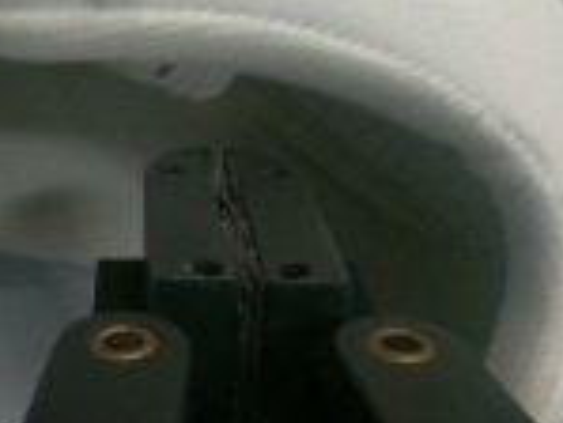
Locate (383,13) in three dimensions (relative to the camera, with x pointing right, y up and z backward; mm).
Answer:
(11, 22, -94)

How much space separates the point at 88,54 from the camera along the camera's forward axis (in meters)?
0.094

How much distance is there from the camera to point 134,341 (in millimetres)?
78

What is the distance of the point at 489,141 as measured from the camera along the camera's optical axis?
0.325ft

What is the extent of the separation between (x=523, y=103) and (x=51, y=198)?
8.3cm

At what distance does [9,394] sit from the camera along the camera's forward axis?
14.6 centimetres

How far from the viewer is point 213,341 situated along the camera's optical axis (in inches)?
3.32

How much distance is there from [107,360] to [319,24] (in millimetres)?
47

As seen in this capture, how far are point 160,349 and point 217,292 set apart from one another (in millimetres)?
11

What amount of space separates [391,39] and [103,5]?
0.106 ft

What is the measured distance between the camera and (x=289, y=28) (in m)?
0.099

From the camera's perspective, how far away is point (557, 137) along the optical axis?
105mm

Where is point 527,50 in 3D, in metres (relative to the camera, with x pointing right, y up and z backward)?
(0.032, 0.022, -0.117)

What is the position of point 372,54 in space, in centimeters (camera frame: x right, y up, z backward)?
(0.9, 1.7, -9.2)

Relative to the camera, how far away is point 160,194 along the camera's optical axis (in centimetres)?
10.2

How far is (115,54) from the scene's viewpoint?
9.5cm
